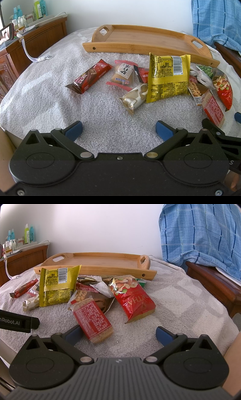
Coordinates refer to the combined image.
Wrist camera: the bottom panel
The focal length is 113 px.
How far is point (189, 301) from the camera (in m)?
0.21
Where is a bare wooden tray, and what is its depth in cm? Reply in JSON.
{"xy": [105, 262], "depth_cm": 38.2}
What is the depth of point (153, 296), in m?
0.22
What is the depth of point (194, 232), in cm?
42.1
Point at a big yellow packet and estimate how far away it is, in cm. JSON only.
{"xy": [58, 285], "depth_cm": 17.9}
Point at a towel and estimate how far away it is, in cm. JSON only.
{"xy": [180, 302], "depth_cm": 20.7}
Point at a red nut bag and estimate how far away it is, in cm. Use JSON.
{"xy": [133, 300], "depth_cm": 15.2}
